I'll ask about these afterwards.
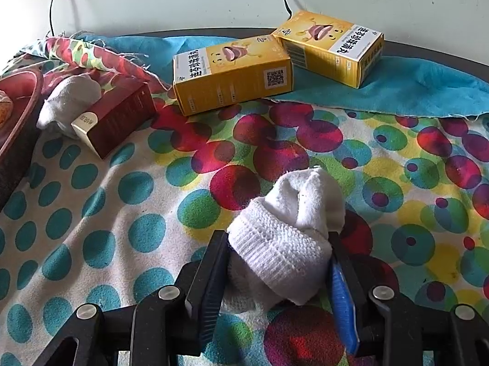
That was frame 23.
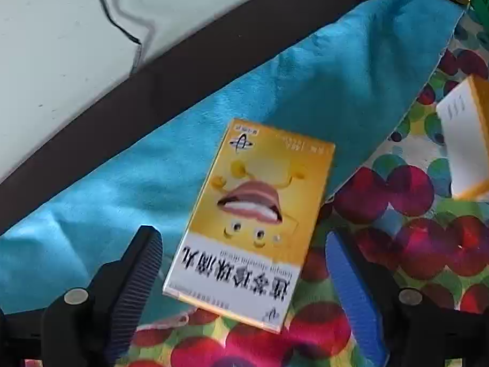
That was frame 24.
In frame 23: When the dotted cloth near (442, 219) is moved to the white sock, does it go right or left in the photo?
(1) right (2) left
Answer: 2
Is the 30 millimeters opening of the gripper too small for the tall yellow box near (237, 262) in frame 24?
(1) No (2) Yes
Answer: 2
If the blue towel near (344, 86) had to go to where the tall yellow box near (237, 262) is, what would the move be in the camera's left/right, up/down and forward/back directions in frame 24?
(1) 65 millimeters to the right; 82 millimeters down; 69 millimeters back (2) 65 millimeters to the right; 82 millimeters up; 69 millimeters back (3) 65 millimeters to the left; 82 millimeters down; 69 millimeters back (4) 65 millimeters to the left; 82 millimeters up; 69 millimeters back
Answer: 3
